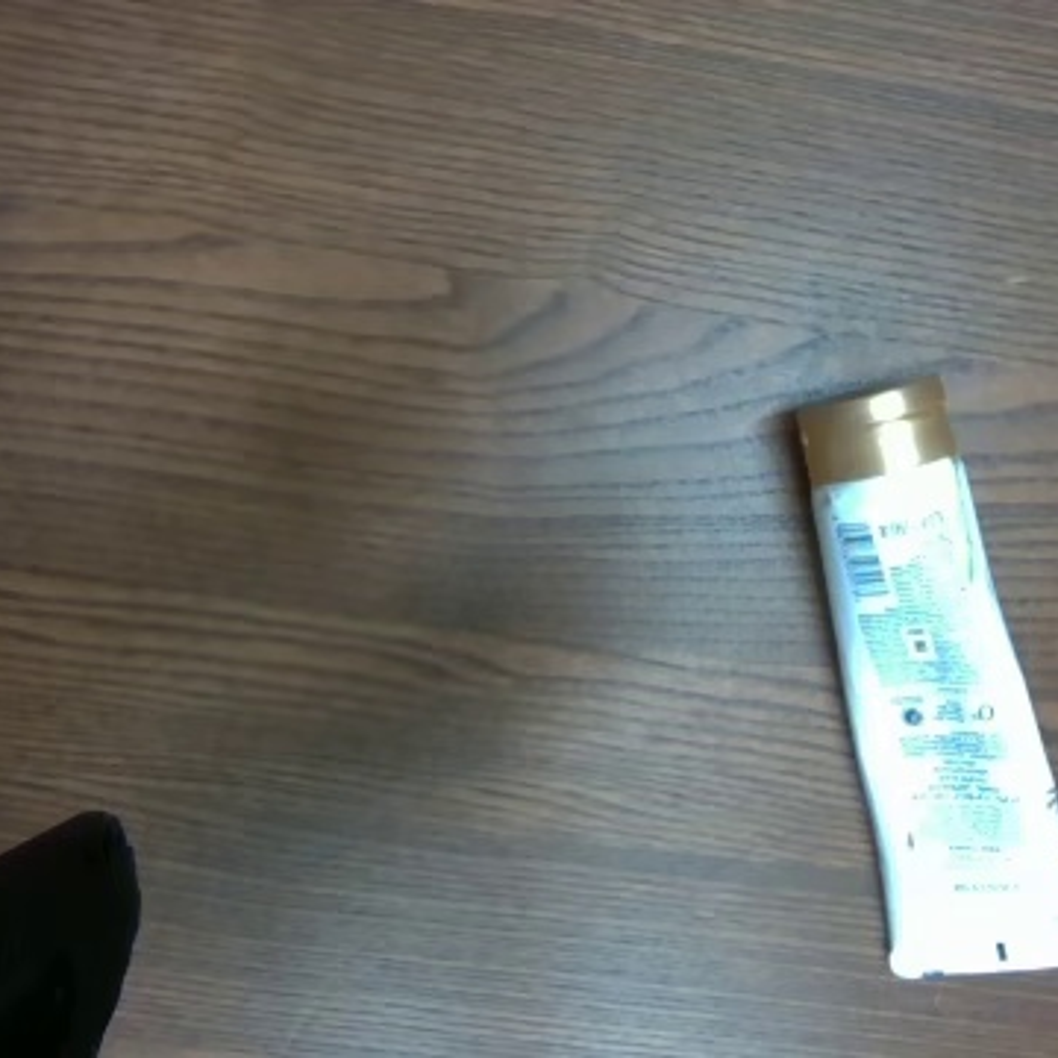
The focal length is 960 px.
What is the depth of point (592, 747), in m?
0.340
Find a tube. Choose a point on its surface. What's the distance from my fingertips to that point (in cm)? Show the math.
Where the fingertips would meet: at (616, 870), depth: about 9.5 cm
Tube: at (994, 912), depth: about 31.8 cm
Forward = object depth - fingertip depth = 31.8 - 9.5 = 22.3 cm
Right of the fingertips: about 12.5 cm
Down from the fingertips: about 9.3 cm
Straight-line distance = sqrt(forward^2 + right^2 + down^2) = sqrt(22.3^2 + 12.5^2 + 9.3^2) = 27.2 cm
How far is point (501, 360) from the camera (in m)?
0.329
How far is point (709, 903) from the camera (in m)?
0.348
